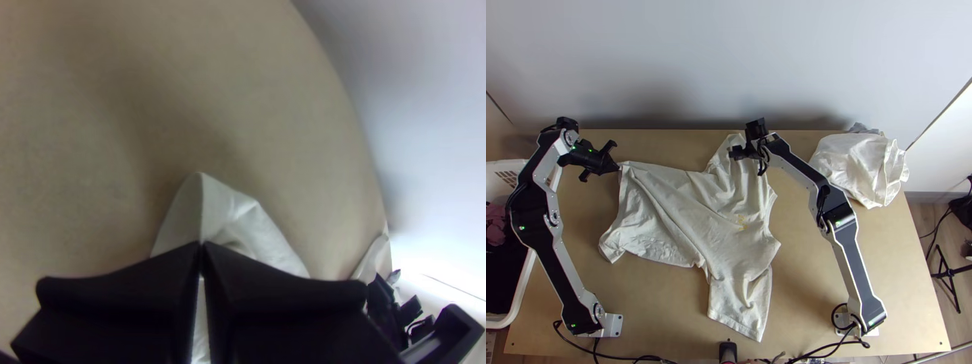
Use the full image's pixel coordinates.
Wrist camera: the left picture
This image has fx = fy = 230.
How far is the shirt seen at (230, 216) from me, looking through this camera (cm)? Close to 15.1 cm.
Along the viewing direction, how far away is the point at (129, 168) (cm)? 10.5 cm or so.
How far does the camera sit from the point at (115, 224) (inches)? It's roughly 4.1 in from the lens.
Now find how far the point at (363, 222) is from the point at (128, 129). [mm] That's roughly 338 mm.
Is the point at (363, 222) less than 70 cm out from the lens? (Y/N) Y
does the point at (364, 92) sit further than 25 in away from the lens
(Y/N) N
